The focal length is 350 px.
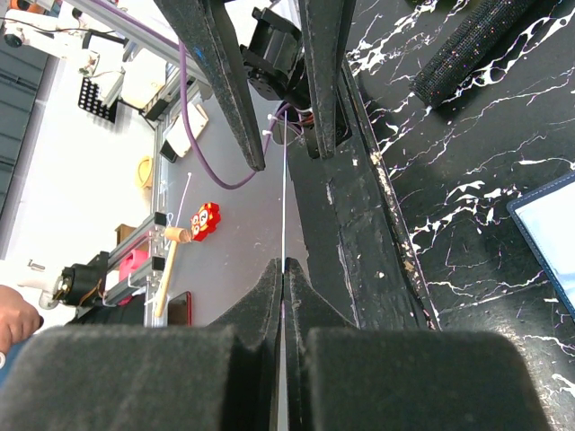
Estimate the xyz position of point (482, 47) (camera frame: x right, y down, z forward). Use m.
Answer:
(0.190, -0.168, 0.341)

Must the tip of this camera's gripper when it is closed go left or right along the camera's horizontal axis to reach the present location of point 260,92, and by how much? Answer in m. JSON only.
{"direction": "left", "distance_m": 0.035}

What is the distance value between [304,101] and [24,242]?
211.2 cm

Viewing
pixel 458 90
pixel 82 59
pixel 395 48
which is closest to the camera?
pixel 458 90

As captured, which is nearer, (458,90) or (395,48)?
(458,90)

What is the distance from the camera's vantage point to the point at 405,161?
1.286 ft

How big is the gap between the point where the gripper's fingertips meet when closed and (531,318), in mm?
237

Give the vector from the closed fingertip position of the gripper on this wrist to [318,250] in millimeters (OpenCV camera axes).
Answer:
(40, 21, 299)

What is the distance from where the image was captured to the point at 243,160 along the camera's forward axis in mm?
631

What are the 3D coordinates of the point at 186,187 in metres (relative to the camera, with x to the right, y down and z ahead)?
(-0.220, -0.069, 0.764)

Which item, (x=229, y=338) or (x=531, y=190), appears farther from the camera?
(x=531, y=190)

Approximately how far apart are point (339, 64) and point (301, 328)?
0.088m

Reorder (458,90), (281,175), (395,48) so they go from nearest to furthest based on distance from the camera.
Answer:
1. (458,90)
2. (395,48)
3. (281,175)

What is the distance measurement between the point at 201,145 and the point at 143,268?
0.298m

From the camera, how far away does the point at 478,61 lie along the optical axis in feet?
1.155

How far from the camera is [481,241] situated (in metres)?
0.314

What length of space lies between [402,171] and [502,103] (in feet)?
0.372

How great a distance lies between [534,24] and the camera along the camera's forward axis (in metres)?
0.331

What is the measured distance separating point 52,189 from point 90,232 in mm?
339

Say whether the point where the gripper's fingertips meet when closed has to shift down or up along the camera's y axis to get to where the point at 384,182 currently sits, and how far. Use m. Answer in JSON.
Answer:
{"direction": "up", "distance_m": 0.062}

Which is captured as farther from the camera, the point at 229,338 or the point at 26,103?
the point at 26,103

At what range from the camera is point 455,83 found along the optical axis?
36.0 cm

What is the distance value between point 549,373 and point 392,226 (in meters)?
0.184

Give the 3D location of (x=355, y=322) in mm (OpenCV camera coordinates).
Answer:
(73, 113, 383)

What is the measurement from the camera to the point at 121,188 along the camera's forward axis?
2466 mm

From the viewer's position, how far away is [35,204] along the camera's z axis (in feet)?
6.727

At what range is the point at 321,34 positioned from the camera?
110 mm
